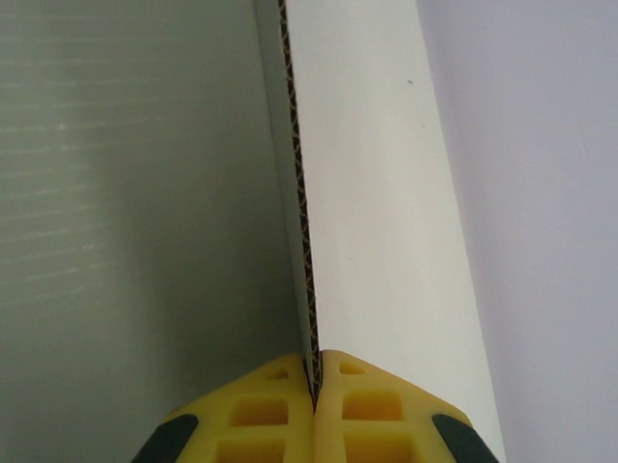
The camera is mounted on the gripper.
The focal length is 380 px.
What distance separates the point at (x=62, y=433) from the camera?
0.145 m
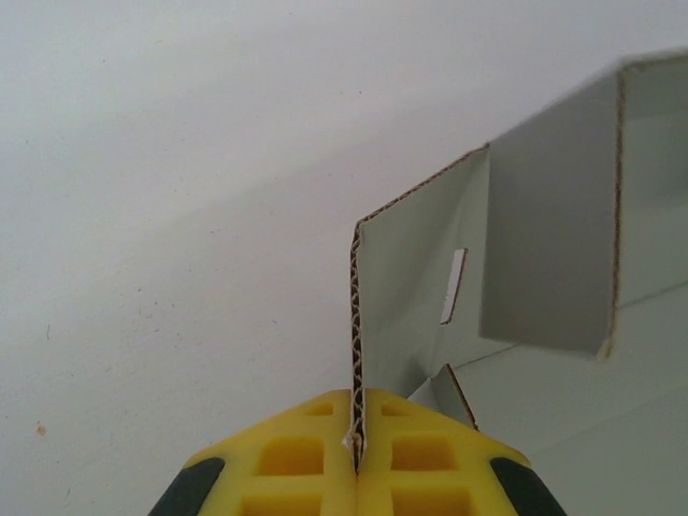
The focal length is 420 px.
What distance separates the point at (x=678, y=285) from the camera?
0.193 m
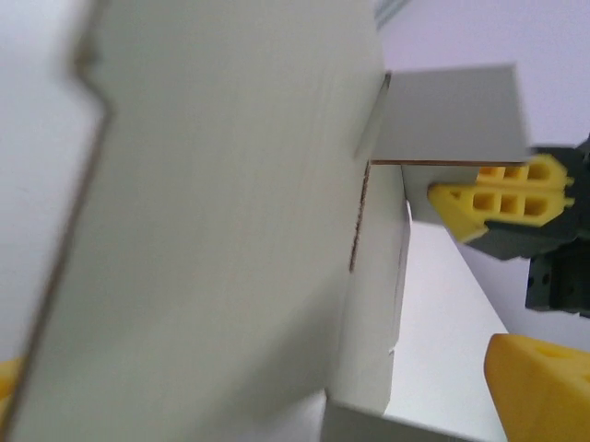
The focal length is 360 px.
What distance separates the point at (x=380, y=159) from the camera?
0.134 m
